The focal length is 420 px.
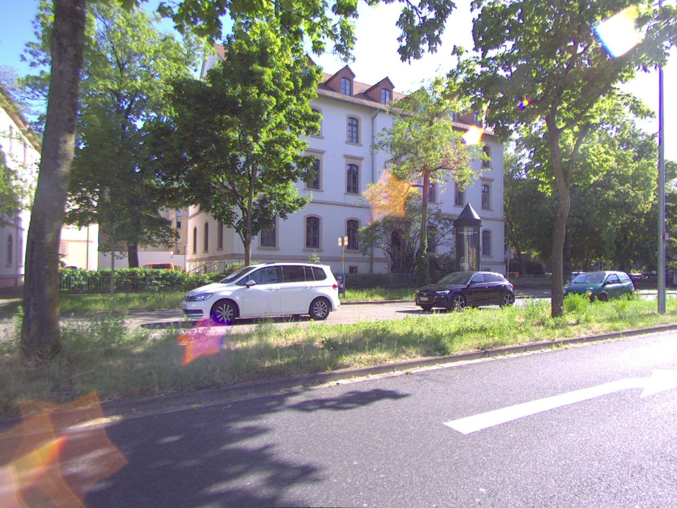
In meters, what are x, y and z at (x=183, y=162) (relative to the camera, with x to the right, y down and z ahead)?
(-6.56, -3.73, 17.31)

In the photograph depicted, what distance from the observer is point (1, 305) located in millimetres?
14219

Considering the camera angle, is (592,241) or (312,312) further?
(592,241)

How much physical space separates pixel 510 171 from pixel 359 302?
99.7 feet

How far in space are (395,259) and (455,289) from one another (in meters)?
15.0

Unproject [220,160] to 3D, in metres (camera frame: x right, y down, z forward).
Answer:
(-5.34, -4.06, 18.55)

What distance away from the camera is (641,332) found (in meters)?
9.56

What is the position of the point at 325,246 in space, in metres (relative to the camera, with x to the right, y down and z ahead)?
(-1.03, -0.53, 30.80)

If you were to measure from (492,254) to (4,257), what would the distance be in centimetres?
4049

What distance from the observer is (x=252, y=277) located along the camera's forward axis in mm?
10848

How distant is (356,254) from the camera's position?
32162 mm

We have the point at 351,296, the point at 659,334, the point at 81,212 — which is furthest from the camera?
the point at 351,296

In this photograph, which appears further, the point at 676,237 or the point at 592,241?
the point at 676,237

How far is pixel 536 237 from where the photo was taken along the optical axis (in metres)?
41.3

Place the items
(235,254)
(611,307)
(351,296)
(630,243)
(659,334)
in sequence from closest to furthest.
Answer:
1. (659,334)
2. (611,307)
3. (351,296)
4. (235,254)
5. (630,243)

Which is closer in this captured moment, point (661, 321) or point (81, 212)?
point (661, 321)

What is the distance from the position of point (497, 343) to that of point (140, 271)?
19.2 metres

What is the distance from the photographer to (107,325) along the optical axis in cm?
546

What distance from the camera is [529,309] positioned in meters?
10.3

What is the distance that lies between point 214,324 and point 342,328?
11.9 feet

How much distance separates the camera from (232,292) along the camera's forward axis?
34.8 ft

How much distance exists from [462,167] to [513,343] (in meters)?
14.7

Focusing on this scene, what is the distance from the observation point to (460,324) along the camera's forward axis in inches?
318
